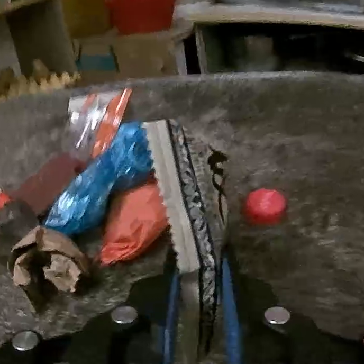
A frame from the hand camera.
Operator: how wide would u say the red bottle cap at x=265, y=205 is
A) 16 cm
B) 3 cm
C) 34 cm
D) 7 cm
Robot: B)
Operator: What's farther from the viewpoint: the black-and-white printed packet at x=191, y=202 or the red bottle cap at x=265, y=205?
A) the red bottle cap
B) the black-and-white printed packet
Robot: A)
